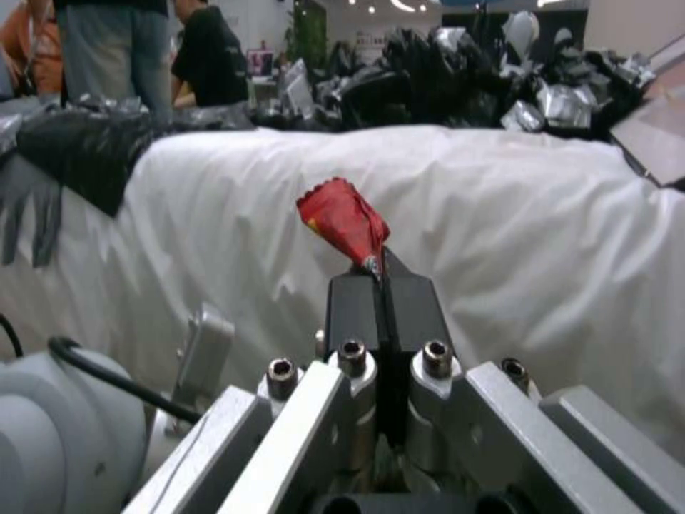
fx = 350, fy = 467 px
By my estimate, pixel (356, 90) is 65.9 cm from the camera.
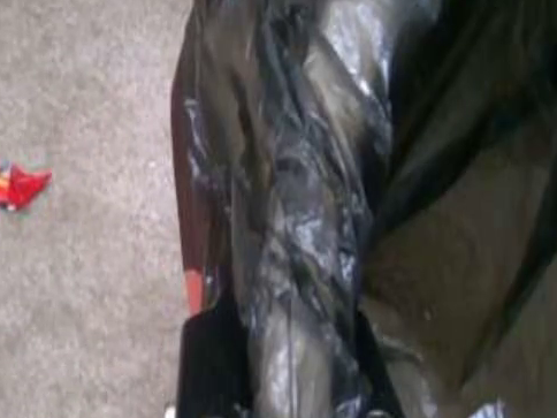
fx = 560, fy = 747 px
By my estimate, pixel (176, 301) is 49.2 cm from the camera.
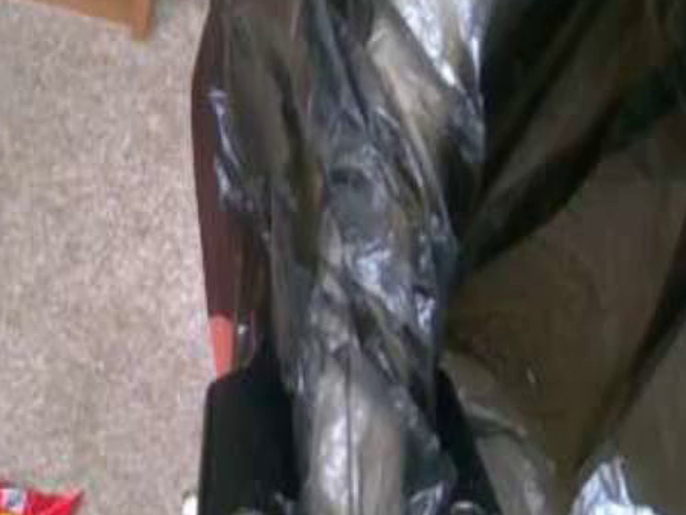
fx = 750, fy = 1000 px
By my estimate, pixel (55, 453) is 45.4 cm from the camera.
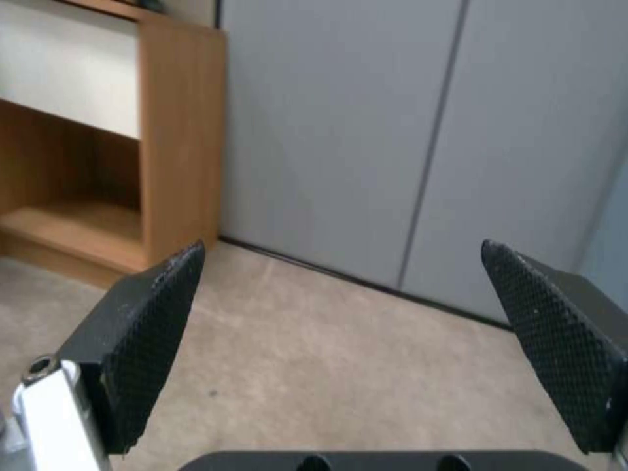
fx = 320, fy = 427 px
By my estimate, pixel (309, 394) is 58.2 cm from the camera.
